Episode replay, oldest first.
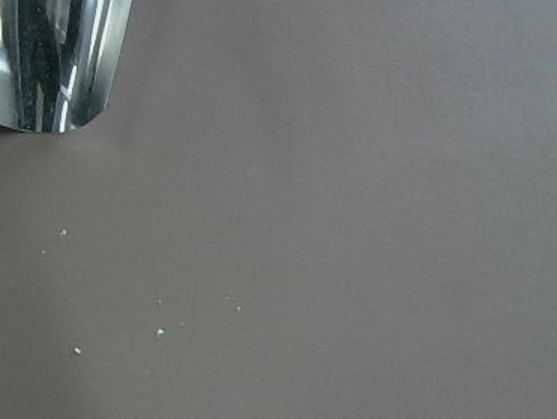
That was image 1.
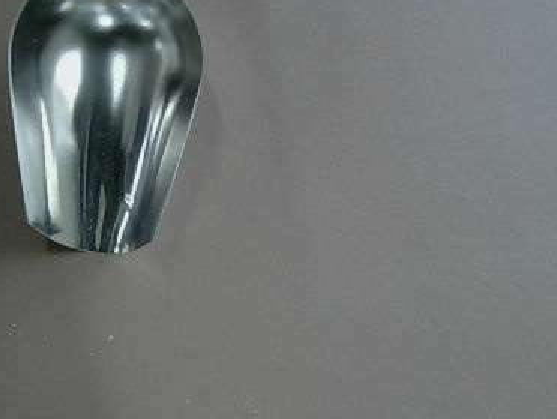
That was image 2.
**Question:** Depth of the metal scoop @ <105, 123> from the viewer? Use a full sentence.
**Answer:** In camera coordinates, the metal scoop @ <105, 123> has a depth of 352 mm.

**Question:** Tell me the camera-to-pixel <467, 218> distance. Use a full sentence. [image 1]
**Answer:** The depth of pixel <467, 218> is 337 mm.

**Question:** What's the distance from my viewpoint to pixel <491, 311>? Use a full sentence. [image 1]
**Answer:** The distance between the lens and pixel <491, 311> is 341 mm.

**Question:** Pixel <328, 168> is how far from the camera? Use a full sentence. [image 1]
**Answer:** The camera is separated from pixel <328, 168> by 327 mm.

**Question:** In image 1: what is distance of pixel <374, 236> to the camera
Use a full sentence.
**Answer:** Pixel <374, 236> sits 332 mm from the camera.

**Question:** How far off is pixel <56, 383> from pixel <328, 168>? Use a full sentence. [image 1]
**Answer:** Between pixel <328, 168> and pixel <56, 383>, the distance is 162 mm.

